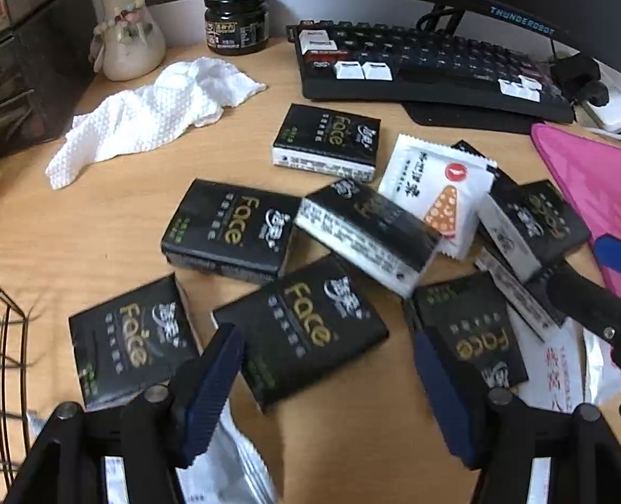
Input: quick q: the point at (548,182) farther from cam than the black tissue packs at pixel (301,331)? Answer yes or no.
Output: yes
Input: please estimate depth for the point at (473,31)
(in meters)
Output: 0.303 m
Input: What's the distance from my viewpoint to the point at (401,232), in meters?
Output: 0.147 m
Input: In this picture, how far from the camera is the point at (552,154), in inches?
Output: 9.1 in
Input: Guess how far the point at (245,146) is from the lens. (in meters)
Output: 0.212 m
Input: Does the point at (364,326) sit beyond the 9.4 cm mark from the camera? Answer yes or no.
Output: yes
